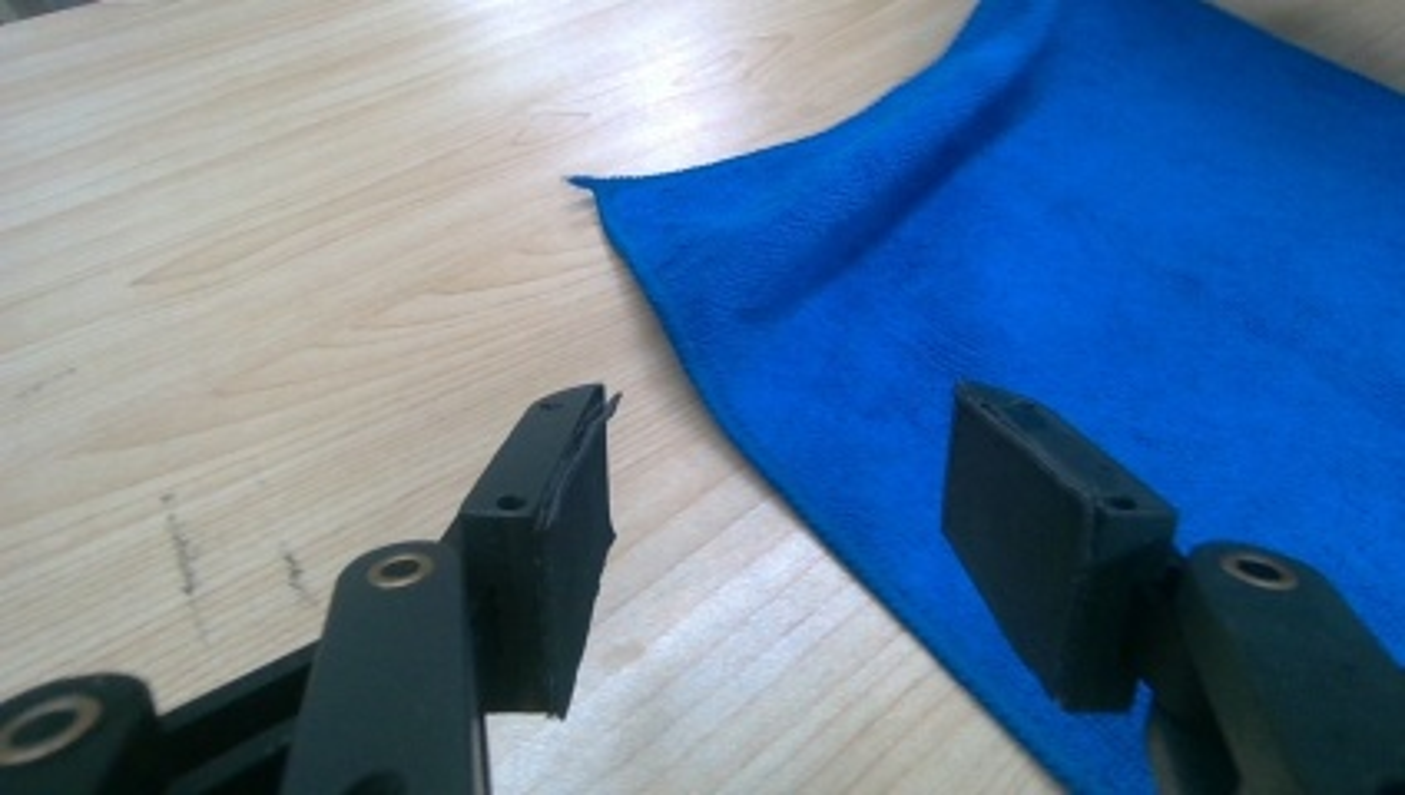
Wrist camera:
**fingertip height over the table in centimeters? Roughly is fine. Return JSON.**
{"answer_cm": 6}

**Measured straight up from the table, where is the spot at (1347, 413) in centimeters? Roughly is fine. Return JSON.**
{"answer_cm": 0}

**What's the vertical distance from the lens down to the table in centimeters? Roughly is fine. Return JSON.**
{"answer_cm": 16}

